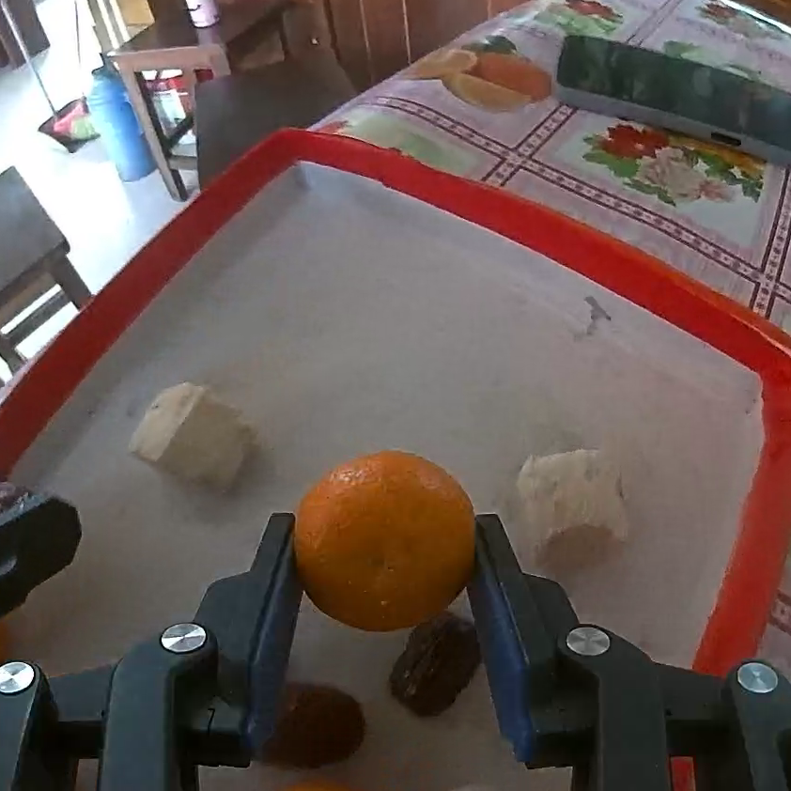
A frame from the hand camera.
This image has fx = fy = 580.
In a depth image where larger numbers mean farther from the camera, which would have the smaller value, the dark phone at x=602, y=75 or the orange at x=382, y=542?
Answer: The orange
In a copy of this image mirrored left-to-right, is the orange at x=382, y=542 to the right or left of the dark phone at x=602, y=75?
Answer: Right
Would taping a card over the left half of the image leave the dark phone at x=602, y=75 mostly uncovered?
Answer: Yes
